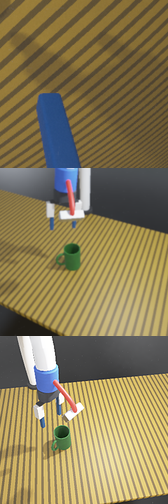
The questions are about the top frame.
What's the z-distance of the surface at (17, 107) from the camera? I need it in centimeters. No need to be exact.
It's 40 centimetres away.

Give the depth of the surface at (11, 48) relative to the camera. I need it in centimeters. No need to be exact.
That's 34 centimetres.

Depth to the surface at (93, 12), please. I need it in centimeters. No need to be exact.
I'd estimate 36 centimetres.

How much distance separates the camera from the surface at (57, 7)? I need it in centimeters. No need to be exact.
Maybe 33 centimetres.

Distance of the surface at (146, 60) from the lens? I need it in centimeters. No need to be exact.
Close to 46 centimetres.

